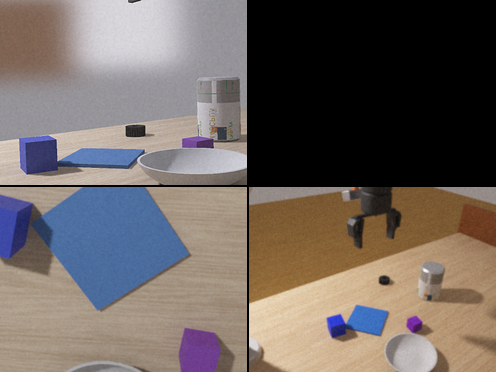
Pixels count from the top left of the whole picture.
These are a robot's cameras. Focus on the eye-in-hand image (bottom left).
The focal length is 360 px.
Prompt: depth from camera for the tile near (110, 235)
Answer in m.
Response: The camera is 0.324 m from the tile near (110, 235).

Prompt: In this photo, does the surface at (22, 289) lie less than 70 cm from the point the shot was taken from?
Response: yes

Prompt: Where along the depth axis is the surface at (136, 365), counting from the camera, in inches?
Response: Approximately 14.9 in.

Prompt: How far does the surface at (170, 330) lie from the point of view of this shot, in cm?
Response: That's 36.1 cm.

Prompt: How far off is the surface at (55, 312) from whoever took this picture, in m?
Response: Maybe 0.362 m.

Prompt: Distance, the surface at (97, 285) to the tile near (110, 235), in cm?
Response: ~5.0 cm

